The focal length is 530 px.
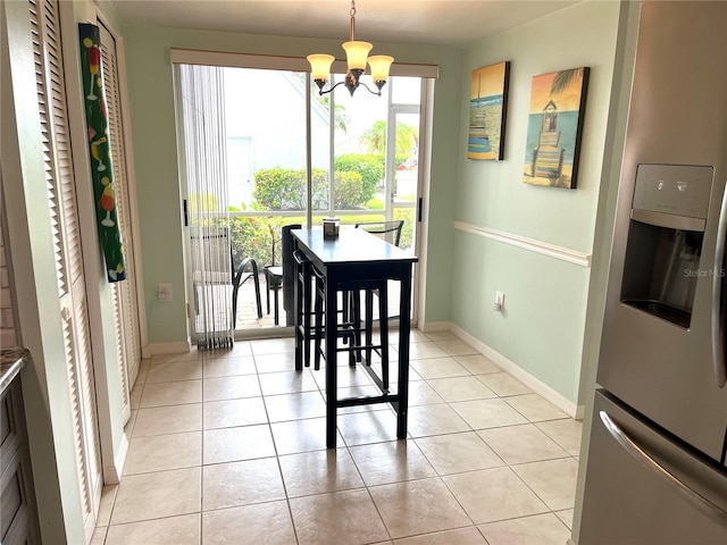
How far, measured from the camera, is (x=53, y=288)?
1.55 metres

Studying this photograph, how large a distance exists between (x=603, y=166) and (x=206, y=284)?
8.92ft

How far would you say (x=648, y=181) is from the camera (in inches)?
53.8

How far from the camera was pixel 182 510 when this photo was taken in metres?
2.17

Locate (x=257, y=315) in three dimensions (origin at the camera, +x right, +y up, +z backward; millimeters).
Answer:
(-855, -343, -4293)

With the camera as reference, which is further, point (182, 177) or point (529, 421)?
point (182, 177)

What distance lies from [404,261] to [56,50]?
1614mm

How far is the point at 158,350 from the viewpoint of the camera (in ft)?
12.6

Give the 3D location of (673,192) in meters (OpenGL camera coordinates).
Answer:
(0.75, 0.19, -1.29)

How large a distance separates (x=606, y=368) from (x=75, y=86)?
6.74 ft

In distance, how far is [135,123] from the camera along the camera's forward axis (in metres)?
3.51

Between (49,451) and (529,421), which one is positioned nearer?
(49,451)

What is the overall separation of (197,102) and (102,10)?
3.09 feet

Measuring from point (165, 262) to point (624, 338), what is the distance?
3.12 m

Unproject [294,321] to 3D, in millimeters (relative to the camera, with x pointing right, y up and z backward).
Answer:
(-502, -361, -3898)

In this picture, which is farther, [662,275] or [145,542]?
[145,542]

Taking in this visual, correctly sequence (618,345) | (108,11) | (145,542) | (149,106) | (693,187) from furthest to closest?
(149,106) > (108,11) > (145,542) > (618,345) > (693,187)

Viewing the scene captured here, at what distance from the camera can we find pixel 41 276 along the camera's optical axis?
1415mm

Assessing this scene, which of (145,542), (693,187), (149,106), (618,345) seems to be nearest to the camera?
(693,187)

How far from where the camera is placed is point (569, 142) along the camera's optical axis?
288 cm

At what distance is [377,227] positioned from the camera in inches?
163

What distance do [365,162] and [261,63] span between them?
3.48ft

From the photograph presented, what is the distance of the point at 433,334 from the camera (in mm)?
4387
